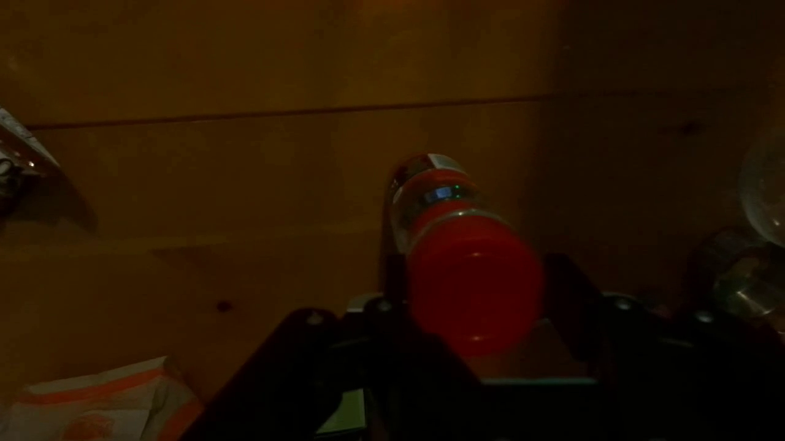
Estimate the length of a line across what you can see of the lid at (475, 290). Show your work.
True size ≈ 5.2 cm
Edge pixels: (472, 215), (479, 354)
Size in pixels = √((479 - 472)² + (354 - 215)²) = 139 px
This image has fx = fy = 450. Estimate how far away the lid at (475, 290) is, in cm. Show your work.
Distance = focal length · true size / size in pixels = 450 · 5.2 / 139 = 16.8 cm
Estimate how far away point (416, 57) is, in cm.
26.1
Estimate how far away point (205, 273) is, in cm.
30.5
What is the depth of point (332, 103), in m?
0.27
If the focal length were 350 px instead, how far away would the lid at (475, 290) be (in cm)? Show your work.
Distance = focal length · true size / size in pixels = 350 · 5.2 / 139 = 13.1 cm
